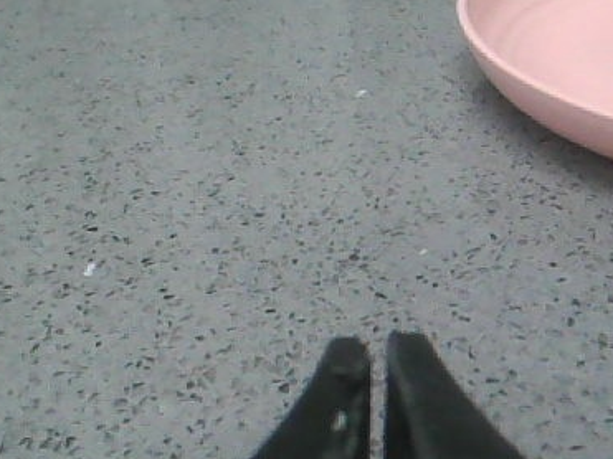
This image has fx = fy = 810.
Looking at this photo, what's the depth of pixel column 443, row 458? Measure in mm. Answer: Maybe 79 mm.
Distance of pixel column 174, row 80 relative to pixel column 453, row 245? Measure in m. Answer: Around 0.14 m.
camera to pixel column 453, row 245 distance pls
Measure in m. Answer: Estimated at 0.22 m.
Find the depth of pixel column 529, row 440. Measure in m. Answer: 0.16 m or so.
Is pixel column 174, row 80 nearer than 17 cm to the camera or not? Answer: nope
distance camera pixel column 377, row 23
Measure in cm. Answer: 35 cm or so.
